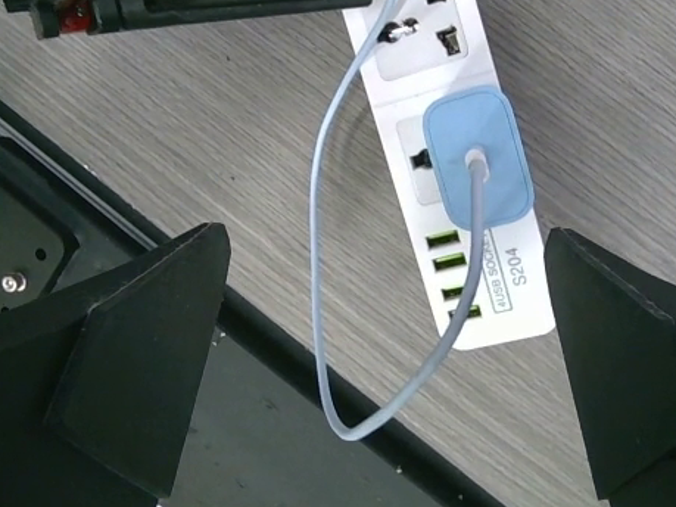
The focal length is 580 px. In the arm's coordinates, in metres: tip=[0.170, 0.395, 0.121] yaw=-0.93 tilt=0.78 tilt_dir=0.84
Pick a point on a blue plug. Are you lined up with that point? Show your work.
Blue plug: at (472, 118)
Spot straight below the gripper: (424, 194)
Gap right in the picture ≈ 0.020 m
Gap up in the picture ≈ 0.030 m
Picture right, in the arm's axes = (cos(yaw), sin(yaw)) = (cos(-0.93), sin(-0.93)) = (0.598, -0.802)
Picture up, in the arm's axes = (-sin(yaw), cos(yaw)) = (0.802, 0.598)
Move = gap right × picture right + gap up × picture up = 0.020 × (0.598, -0.802) + 0.030 × (0.802, 0.598) = (0.036, 0.002) m
Goal = tip + move = (0.170, 0.395) + (0.036, 0.002) = (0.206, 0.397) m
Length of the move = √(0.036² + 0.002²) = 0.036 m
Lined up (within 0.02 m)? 0.036 ≥ 0.02, so no
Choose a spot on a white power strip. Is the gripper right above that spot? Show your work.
White power strip: at (439, 55)
Spot straight below the gripper: (424, 194)
Gap right in the picture ≈ 0.005 m
Gap up in the picture ≈ 0.052 m
Picture right, in the arm's axes = (cos(yaw), sin(yaw)) = (cos(-0.93), sin(-0.93)) = (0.598, -0.802)
Picture up, in the arm's axes = (-sin(yaw), cos(yaw)) = (0.802, 0.598)
Move = gap right × picture right + gap up × picture up = 0.005 × (0.598, -0.802) + 0.052 × (0.802, 0.598) = (0.045, 0.027) m
Goal = tip + move = (0.170, 0.395) + (0.045, 0.027) = (0.215, 0.422) m
Length of the move = √(0.045² + 0.027²) = 0.052 m
Lined up (within 0.02 m)? 0.052 ≥ 0.02, so no
